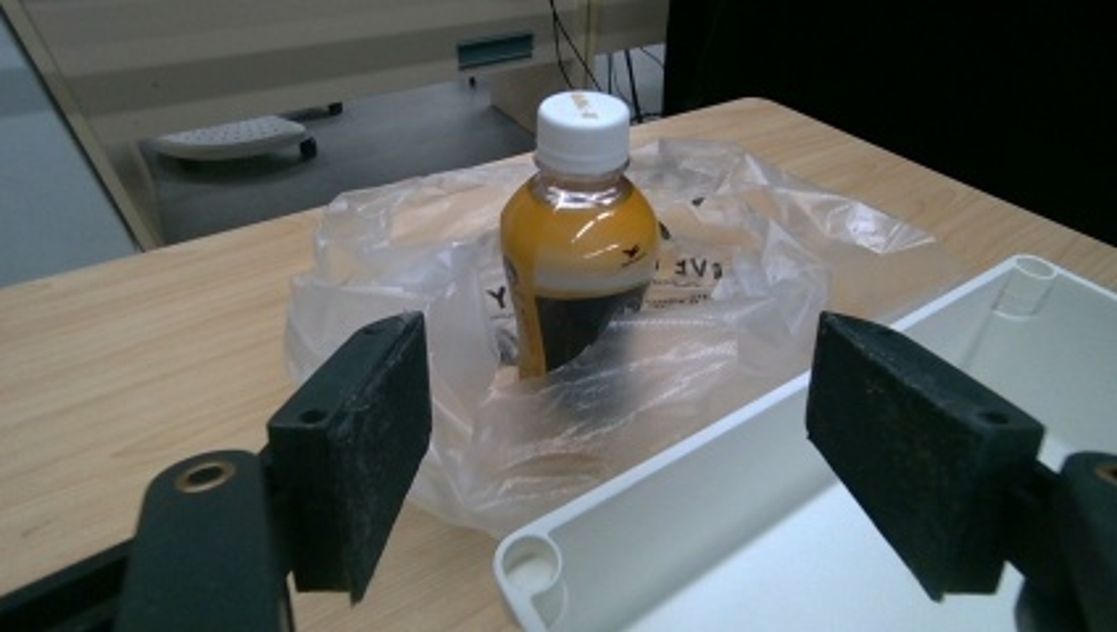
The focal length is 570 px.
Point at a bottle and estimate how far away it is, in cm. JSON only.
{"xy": [580, 230], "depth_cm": 18.8}
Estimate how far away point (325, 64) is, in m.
1.28
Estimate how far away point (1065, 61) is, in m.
1.01
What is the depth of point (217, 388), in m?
0.31
